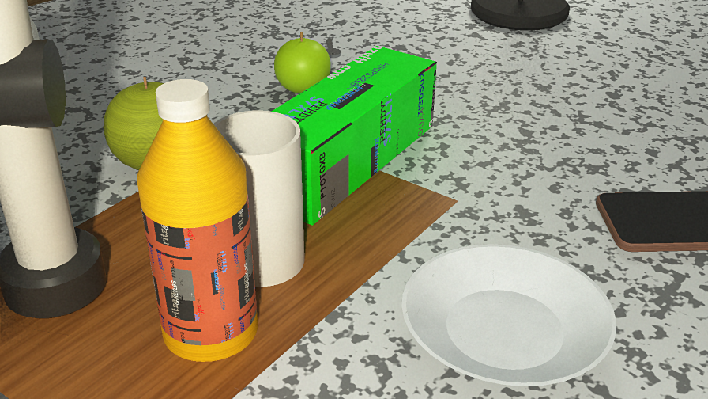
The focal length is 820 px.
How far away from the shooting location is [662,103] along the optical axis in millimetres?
873

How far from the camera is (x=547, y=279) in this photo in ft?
1.988

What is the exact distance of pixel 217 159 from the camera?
48.7 cm

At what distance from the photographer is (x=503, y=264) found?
2.028ft

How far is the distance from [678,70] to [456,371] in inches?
22.24

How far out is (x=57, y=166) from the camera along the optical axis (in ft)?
1.817

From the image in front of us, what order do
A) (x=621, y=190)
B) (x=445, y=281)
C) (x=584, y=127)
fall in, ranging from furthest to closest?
(x=584, y=127)
(x=621, y=190)
(x=445, y=281)

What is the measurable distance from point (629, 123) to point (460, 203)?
239 millimetres

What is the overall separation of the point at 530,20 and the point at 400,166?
0.374 meters

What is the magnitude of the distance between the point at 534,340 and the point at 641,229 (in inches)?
6.51

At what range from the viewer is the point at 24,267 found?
0.578 m

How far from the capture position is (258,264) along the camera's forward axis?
60.5 cm

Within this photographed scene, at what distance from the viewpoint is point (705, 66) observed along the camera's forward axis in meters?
0.952

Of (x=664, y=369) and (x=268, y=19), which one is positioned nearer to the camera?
(x=664, y=369)

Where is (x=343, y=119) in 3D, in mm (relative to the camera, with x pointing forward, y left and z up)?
(688, 9, 67)

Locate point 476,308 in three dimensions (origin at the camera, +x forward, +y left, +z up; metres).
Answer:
(0.592, -0.088, -0.078)

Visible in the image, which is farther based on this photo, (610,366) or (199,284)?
(610,366)
